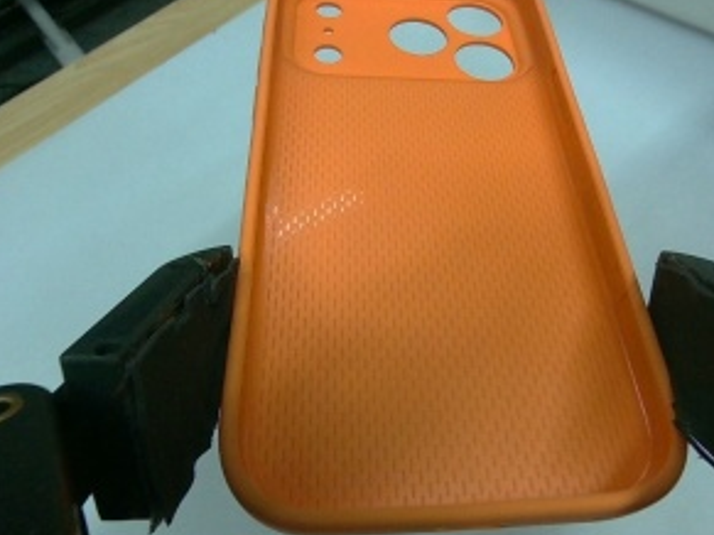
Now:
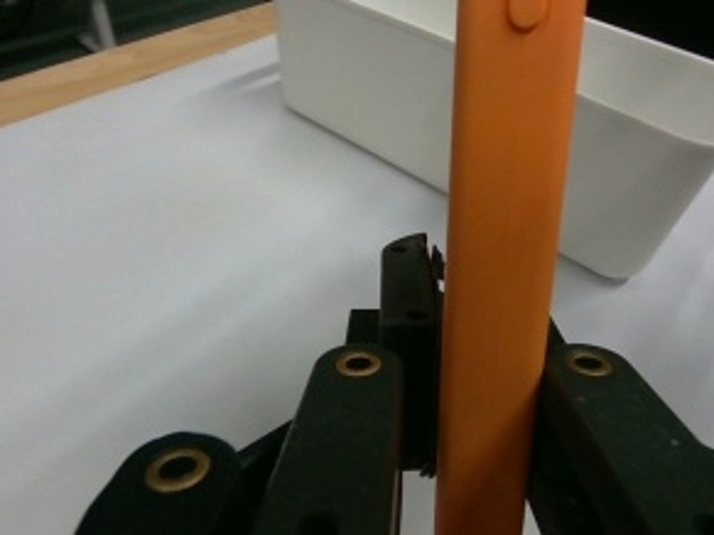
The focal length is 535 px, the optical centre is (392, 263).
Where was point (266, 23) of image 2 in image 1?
out of view
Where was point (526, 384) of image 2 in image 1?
moved
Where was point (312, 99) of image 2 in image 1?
out of view
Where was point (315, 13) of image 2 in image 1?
out of view
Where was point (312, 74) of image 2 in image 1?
out of view
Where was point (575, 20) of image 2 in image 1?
moved
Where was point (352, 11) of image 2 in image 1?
out of view
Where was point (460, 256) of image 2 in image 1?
moved
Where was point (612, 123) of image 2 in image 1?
out of view
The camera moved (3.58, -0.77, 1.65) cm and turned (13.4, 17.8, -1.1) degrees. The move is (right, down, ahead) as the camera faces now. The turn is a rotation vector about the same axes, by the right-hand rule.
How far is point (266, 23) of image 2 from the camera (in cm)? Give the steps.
Same point in image 1: out of view, so can't triangulate
Estimated depth ≈ 52.7 cm
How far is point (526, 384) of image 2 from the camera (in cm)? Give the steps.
Same point in image 1: it moved, so can't triangulate
Estimated depth ≈ 7.2 cm
